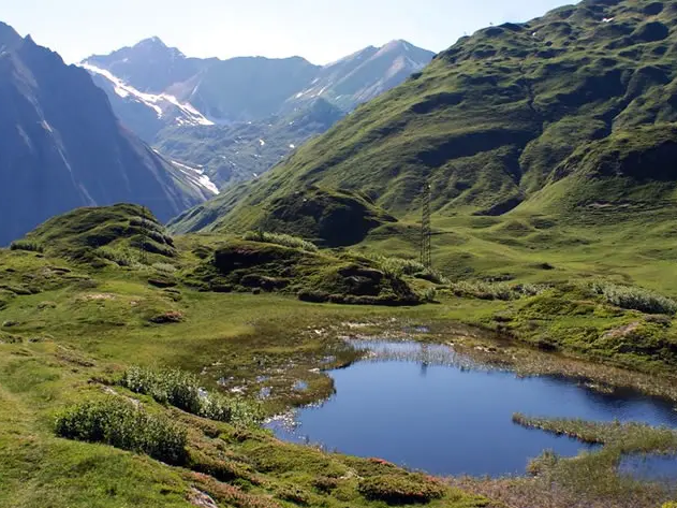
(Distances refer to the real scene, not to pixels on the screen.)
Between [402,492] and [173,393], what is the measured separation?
22.3 meters

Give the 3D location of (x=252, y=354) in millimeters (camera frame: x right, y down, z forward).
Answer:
(-9989, 11920, 78738)

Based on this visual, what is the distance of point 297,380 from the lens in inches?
2690

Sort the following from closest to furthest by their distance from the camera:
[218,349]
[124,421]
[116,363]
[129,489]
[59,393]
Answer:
[129,489] → [124,421] → [59,393] → [116,363] → [218,349]

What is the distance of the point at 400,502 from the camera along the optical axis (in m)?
35.0

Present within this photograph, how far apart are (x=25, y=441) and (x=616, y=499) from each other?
107 feet

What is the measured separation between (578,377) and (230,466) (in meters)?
44.9

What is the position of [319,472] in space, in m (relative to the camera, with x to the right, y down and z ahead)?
(-1.06, 12.61, 38.25)

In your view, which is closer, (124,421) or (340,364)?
(124,421)

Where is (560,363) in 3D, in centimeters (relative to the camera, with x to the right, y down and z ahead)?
(2572, 1266, 7411)

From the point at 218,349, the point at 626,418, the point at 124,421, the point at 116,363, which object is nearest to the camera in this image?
the point at 124,421

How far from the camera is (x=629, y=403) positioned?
58583 mm

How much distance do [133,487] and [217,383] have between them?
3749cm

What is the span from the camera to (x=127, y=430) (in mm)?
35901

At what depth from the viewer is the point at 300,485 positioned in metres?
35.7

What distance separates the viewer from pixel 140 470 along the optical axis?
1212 inches

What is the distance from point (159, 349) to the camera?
78828 mm

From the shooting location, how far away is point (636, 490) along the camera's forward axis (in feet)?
128

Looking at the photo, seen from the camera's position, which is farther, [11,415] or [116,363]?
[116,363]

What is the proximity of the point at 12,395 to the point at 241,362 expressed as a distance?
31.7 metres

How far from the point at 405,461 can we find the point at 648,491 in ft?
53.1

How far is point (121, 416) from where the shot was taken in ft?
122

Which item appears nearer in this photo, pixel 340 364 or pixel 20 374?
pixel 20 374
